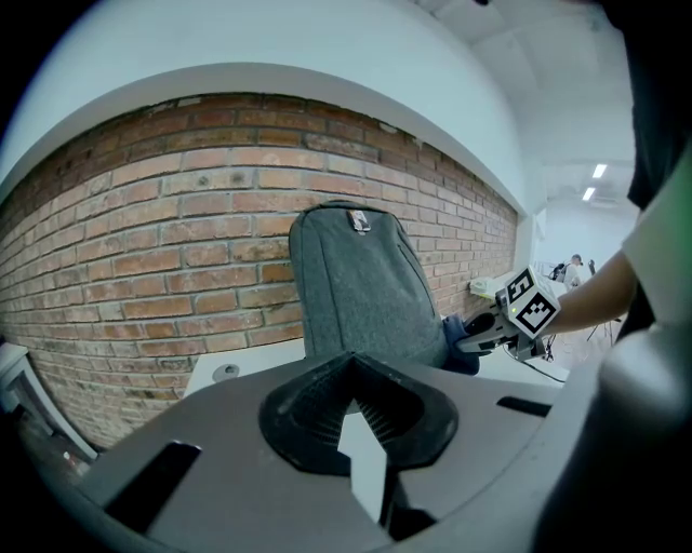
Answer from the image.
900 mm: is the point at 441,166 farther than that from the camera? No.
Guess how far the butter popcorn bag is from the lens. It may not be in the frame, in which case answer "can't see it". can't see it
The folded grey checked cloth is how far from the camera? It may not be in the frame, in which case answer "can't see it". can't see it
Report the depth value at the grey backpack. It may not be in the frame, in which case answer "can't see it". 255 mm.
